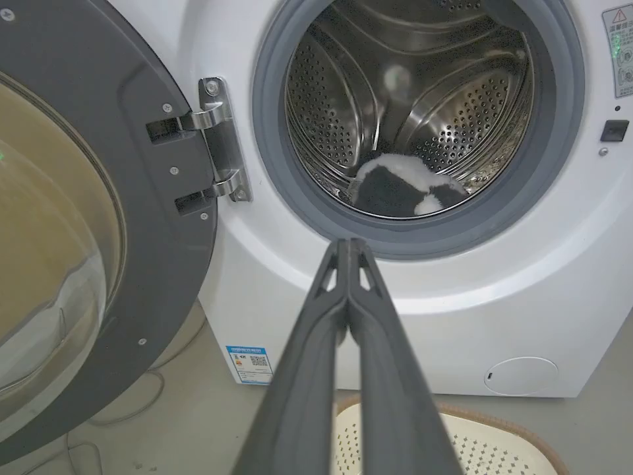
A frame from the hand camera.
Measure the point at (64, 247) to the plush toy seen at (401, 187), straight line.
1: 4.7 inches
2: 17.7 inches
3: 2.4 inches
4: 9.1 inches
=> 2
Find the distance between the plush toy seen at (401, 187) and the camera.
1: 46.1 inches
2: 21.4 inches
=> 2
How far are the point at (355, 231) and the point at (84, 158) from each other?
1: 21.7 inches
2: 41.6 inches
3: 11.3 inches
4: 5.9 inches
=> 3
